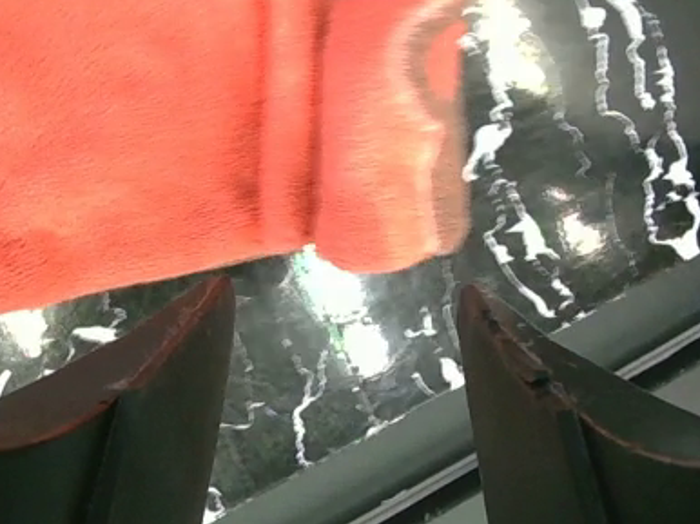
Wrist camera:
Q: Does the point at <365, 53> appear closer to the camera than the point at <593, 153> in this picture? Format: JSON
A: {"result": true}
Q: The point at <593, 153> from the point at <494, 51>, distance (millimetres)? Format: JSON
A: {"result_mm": 54}
Q: I'd like to know which is nearer the camera: the point at <494, 51> or the point at <182, 109>. Format: JSON
A: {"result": "point at <182, 109>"}
Q: Under 300 mm from the camera, the point at <158, 87>? Format: JSON
A: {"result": true}
